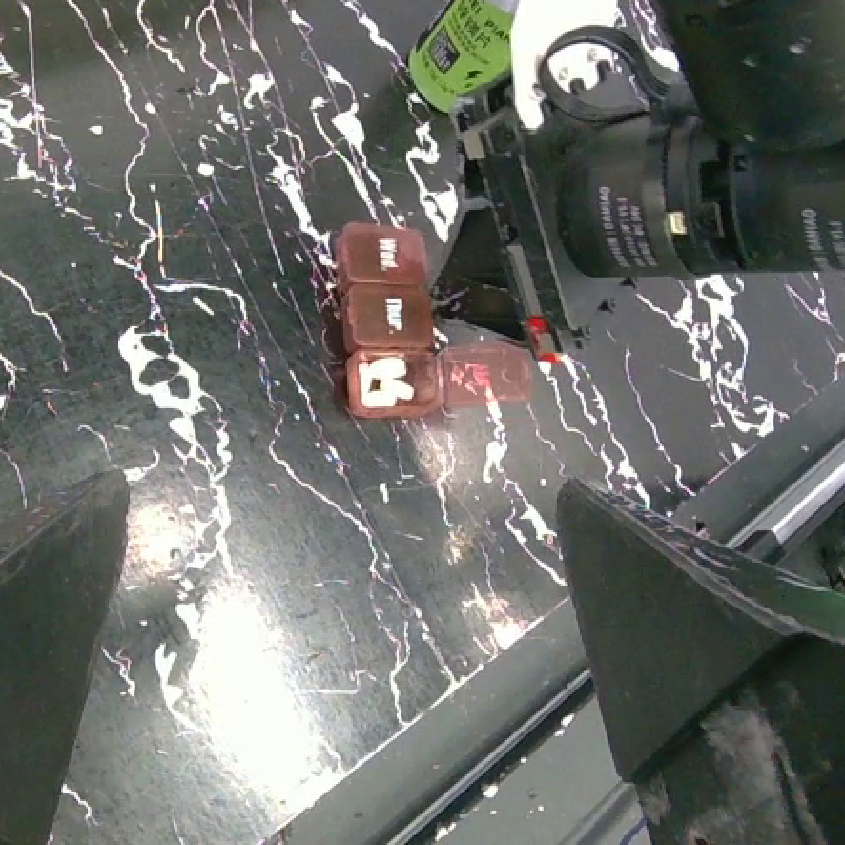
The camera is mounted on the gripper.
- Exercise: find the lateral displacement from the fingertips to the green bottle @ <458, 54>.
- 5 centimetres to the right.
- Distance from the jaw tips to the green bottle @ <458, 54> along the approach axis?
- 27 centimetres.
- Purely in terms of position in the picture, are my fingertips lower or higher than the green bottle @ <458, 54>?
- Lower.
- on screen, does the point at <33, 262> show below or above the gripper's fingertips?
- Above.
